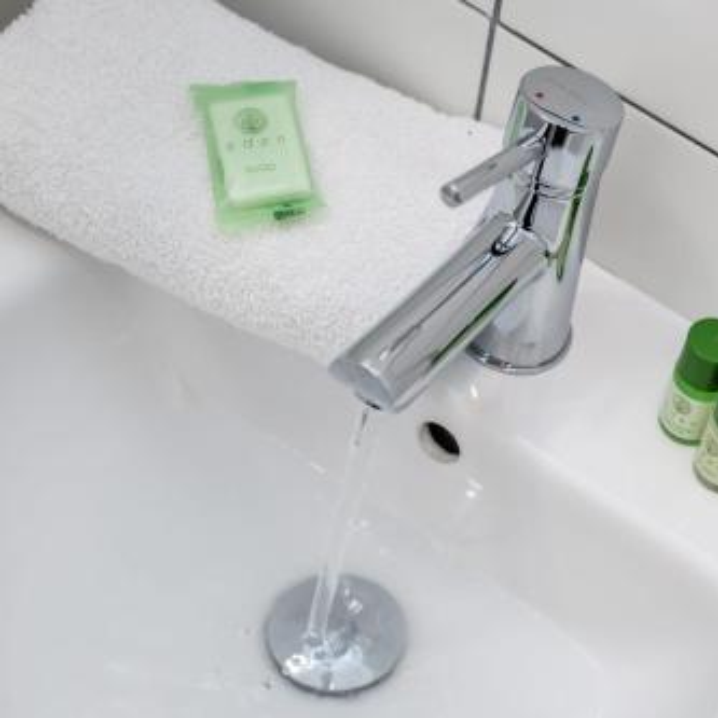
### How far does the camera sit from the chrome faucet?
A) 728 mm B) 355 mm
A

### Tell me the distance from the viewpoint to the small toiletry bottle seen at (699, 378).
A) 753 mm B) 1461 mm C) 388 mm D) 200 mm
A

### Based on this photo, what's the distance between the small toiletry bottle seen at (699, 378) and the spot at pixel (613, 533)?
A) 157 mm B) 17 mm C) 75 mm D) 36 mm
C

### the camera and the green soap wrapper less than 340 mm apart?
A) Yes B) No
B

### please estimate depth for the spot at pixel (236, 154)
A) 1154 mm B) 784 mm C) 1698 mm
B

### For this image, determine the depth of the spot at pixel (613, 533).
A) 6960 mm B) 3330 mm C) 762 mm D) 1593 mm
C

